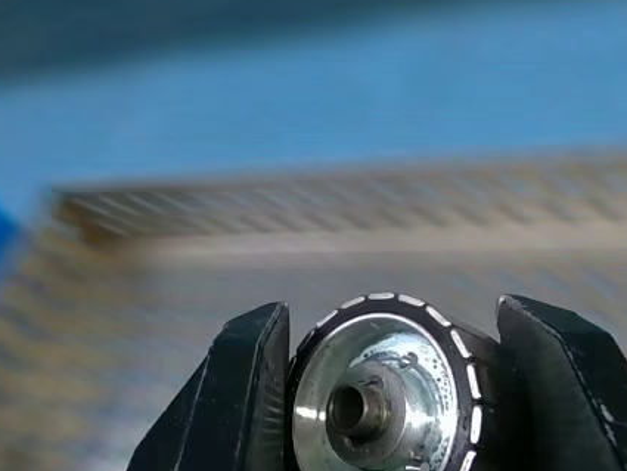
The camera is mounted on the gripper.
Question: If I drew a straight line from pixel [356, 325] to pixel [384, 456], how long would it be, in meters? Just the number.
Answer: 0.022

Question: If I drew a straight line from pixel [2, 454] to pixel [528, 423], how long would it be, in meters? Just the number.
Answer: 0.198

Question: If I drew a straight line from pixel [27, 269] to pixel [447, 421], how long would it be, in meters? Just the number.
Answer: 0.201

